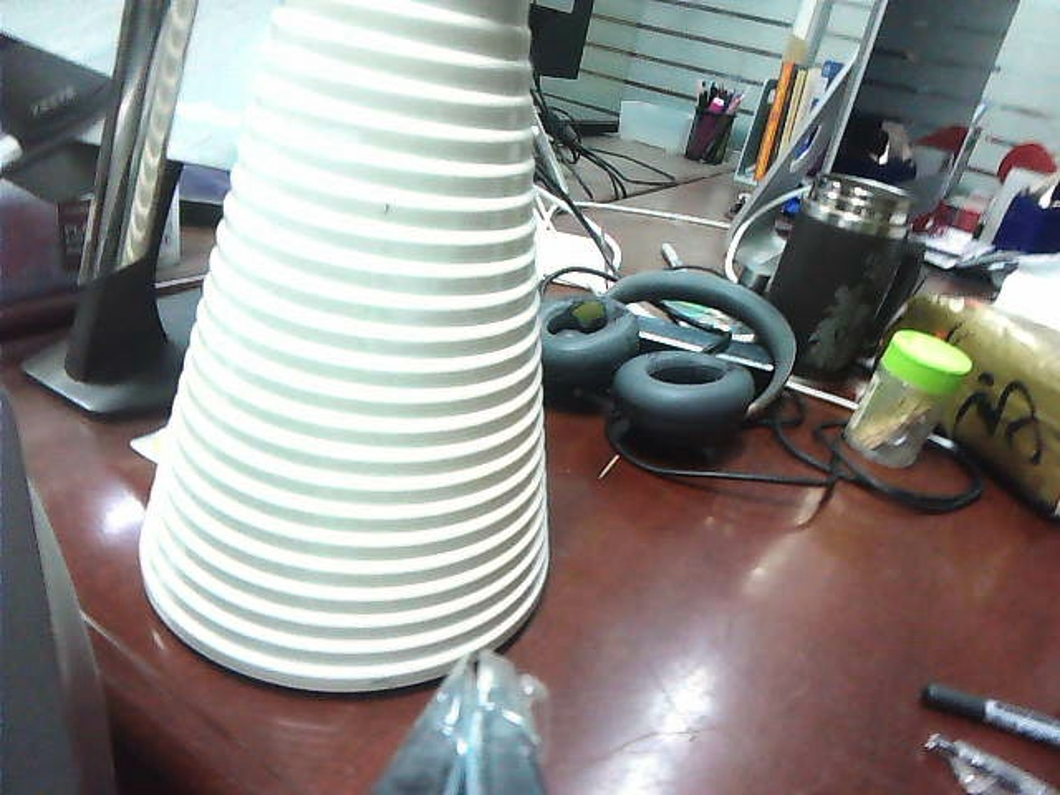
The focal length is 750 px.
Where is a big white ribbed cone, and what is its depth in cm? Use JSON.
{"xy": [366, 366], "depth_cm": 23.6}
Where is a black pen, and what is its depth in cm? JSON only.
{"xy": [994, 714], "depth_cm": 30.7}
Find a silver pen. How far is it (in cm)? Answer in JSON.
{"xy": [986, 767], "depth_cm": 29.0}
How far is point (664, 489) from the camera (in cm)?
42.5
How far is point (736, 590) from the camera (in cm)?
35.8
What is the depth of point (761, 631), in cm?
33.6
